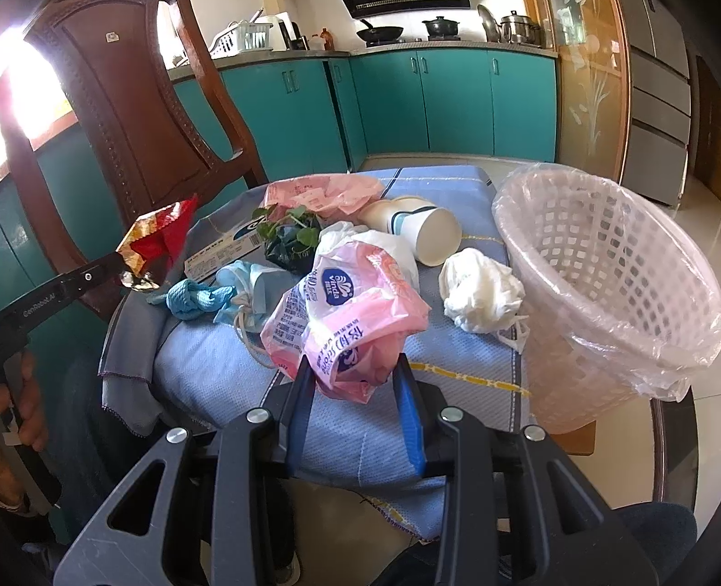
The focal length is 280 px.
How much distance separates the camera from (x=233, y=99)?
26.08 inches

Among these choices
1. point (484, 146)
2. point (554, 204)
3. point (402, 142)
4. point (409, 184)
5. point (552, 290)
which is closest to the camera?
point (552, 290)

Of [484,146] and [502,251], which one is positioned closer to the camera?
[502,251]

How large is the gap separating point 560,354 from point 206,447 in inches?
8.90

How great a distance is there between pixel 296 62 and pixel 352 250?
4.143 feet

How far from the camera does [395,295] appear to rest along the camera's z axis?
0.363 feet

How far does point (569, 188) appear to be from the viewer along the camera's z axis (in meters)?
0.26

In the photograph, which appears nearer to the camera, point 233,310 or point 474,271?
point 474,271

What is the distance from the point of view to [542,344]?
18.5 centimetres

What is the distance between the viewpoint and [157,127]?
0.885 feet

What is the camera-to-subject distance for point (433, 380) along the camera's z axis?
0.539 feet

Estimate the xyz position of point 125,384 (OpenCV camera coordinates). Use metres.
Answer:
(-0.235, 0.092, 0.196)

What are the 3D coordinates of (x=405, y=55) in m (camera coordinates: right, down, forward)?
(0.273, -1.399, 1.201)

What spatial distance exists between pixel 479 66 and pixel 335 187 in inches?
63.80

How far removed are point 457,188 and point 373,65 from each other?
156.1cm

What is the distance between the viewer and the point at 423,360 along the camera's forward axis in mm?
177

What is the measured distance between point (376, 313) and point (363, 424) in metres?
0.09

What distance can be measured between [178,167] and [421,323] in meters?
0.40

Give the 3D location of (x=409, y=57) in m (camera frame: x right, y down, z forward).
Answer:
(0.294, -1.386, 1.203)

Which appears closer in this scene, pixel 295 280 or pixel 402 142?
pixel 295 280

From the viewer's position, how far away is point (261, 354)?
8.47 inches

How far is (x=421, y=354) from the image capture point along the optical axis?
0.593ft

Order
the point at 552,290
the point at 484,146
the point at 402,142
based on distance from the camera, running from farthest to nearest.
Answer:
the point at 402,142 → the point at 484,146 → the point at 552,290
